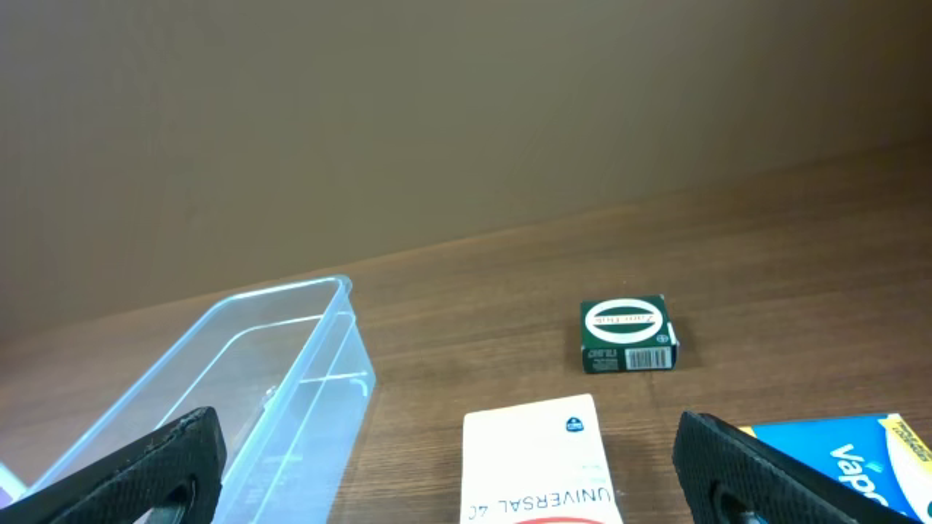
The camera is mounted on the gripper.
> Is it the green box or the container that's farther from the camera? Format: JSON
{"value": "container"}
